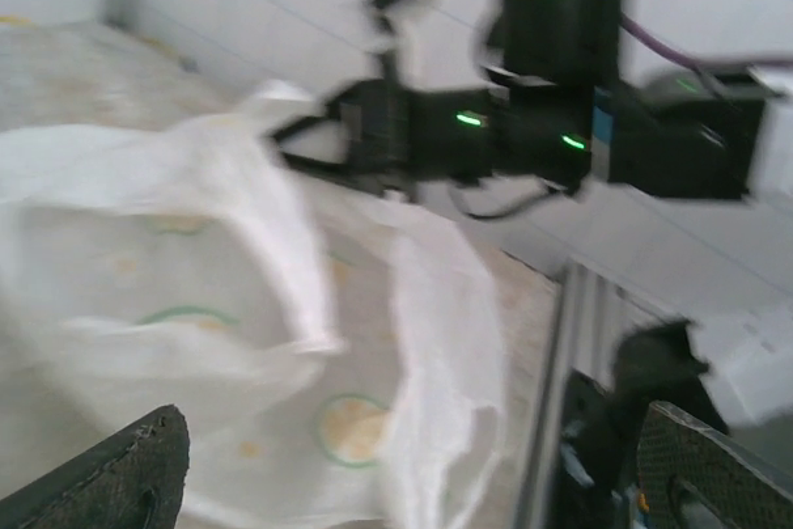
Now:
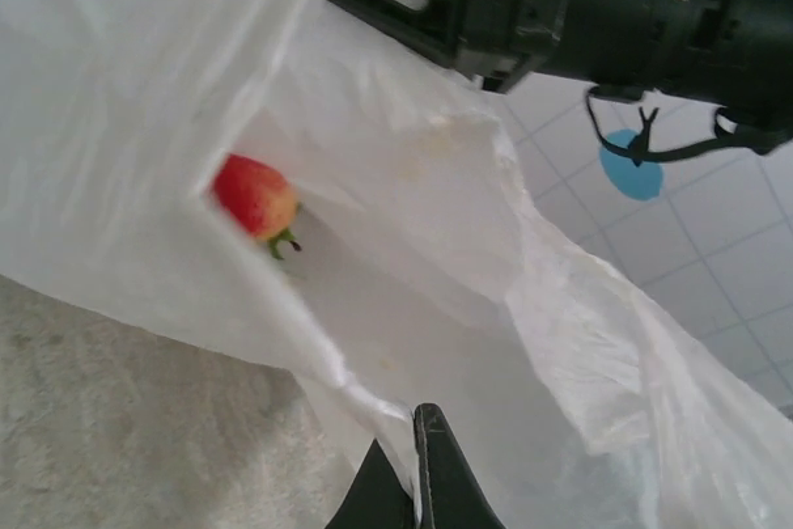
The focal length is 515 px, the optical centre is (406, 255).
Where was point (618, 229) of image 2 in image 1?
hidden
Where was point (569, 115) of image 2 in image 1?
hidden
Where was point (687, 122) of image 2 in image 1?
[640, 67]
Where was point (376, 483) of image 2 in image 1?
on the gripper
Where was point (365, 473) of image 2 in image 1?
on the gripper
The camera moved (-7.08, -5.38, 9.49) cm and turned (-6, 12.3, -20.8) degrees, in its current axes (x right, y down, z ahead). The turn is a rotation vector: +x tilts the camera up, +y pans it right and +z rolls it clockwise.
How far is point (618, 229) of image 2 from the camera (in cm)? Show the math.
Match in image 1: hidden, so can't triangulate
Estimated depth ≈ 57.0 cm
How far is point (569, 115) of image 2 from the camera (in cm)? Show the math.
Match in image 1: hidden, so can't triangulate
Estimated depth ≈ 53.5 cm
